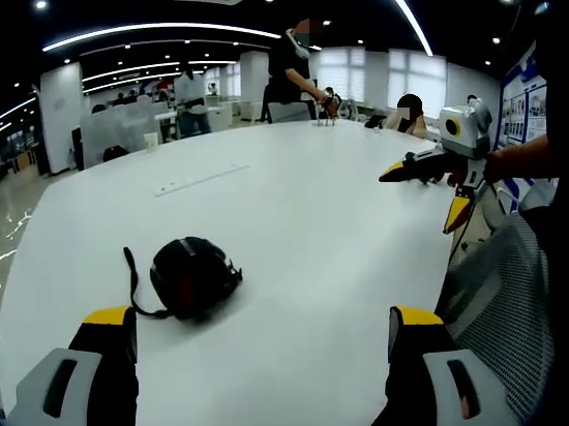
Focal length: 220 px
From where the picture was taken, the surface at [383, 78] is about 174.7in away.
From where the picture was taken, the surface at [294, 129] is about 49.7in away.
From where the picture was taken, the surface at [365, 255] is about 13.1in away.
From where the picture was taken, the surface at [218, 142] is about 37.8in away.
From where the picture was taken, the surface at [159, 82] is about 182.7in away.
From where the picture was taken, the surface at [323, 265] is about 12.4in away.
